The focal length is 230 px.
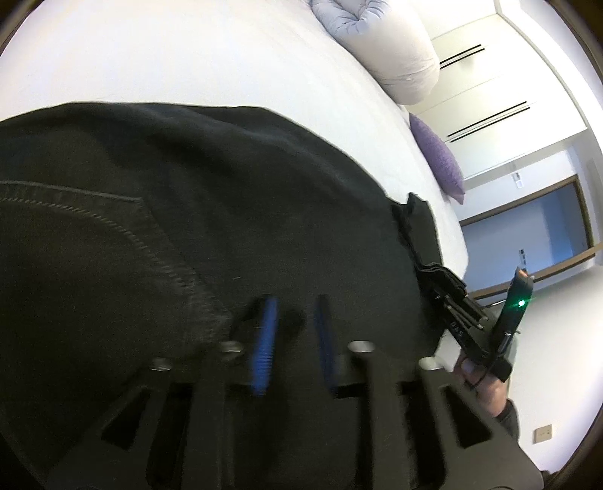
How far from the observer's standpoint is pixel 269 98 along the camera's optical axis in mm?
220

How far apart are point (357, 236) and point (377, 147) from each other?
0.307m

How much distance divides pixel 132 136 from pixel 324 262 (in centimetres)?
15.4

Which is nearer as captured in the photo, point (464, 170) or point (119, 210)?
point (119, 210)

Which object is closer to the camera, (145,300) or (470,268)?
(145,300)

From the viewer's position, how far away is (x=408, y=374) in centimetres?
6.7

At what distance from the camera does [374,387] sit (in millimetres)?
58

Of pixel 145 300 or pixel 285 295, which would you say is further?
pixel 285 295

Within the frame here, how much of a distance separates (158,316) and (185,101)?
0.158 meters

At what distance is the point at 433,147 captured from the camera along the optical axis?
0.845 metres

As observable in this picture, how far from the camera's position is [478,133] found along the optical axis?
4.844ft

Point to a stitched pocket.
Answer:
[94, 241]

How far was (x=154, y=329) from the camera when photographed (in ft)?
0.280

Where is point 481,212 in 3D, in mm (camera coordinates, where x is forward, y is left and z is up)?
(1915, -1969, 357)

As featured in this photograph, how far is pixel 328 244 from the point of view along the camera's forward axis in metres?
0.178

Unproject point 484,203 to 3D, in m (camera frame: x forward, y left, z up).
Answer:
(1.860, -1.972, 0.444)

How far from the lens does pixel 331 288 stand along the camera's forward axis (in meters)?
0.167

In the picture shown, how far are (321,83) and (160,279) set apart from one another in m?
0.416
